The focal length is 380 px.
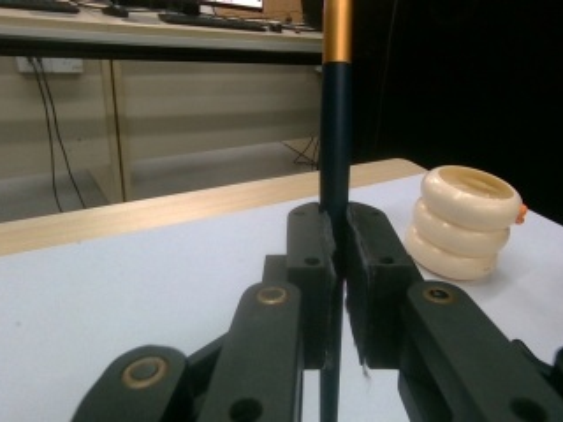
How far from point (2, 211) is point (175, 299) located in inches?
56.60

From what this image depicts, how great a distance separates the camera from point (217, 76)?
1.554 meters

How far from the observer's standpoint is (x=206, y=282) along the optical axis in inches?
14.18

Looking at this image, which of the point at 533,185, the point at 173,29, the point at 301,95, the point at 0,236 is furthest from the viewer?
the point at 301,95

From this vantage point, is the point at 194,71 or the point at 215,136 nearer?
the point at 194,71

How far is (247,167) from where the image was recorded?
7.033 feet

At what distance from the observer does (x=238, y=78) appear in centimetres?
161.5

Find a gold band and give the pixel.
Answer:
(338, 29)

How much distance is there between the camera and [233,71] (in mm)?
1584

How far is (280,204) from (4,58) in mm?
1102

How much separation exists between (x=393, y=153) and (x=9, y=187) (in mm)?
1543

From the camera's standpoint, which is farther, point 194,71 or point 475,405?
point 194,71

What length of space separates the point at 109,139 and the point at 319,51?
2.679 feet

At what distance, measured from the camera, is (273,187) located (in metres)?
0.586

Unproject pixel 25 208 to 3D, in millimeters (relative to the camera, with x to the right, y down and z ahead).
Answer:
(-956, -10, 1461)

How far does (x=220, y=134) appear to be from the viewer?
1695 mm

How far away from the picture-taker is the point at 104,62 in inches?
50.72

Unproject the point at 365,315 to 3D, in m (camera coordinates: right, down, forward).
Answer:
(0.017, 0.021, 0.076)
